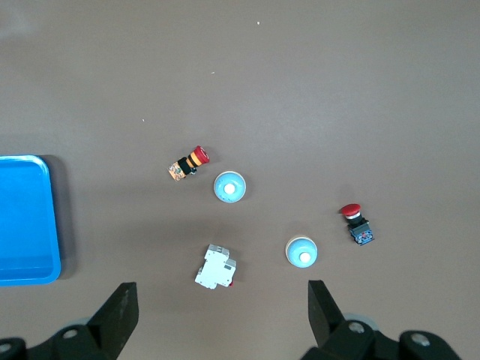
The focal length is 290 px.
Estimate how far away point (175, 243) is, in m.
0.605
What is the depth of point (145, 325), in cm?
62.9
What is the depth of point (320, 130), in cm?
57.2
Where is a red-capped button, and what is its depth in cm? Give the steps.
Location: (352, 209)
Opposite edges: (340, 210), (360, 210)
Size in the image = 360 − 340 = 20 px
True size ≈ 3.7 cm
Depth = focal length × true size ÷ size in the image = 290 × 3.7 ÷ 20 = 53.6 cm
